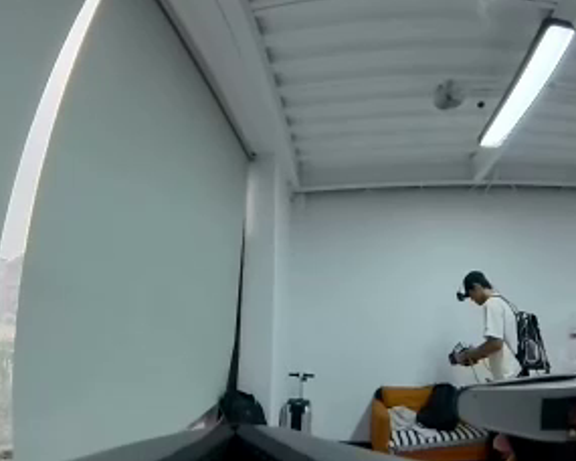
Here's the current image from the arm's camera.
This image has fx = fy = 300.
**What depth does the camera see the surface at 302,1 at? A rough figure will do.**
approx. 5 feet

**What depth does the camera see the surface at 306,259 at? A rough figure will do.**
approx. 11 feet

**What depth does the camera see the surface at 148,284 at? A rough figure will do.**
approx. 3 feet

